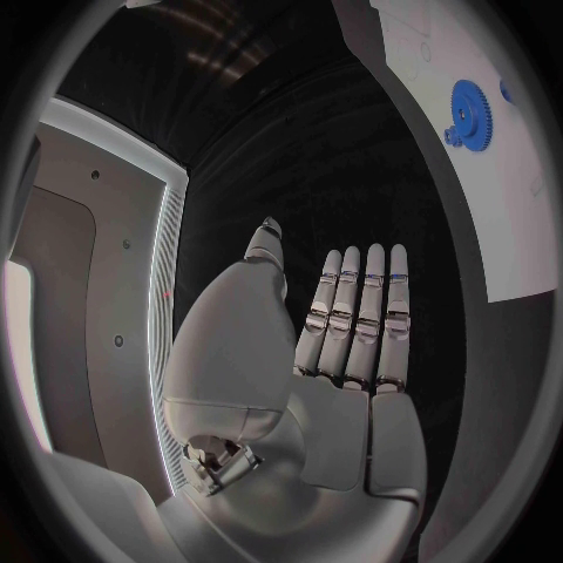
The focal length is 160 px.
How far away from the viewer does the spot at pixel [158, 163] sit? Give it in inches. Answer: 42.2 inches
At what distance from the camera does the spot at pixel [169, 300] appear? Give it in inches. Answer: 43.4 inches
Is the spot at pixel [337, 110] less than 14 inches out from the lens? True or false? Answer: False
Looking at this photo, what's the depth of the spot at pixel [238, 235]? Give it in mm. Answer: 760 millimeters
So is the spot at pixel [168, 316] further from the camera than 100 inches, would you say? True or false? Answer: False
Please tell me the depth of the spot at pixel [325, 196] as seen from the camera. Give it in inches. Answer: 21.1 inches
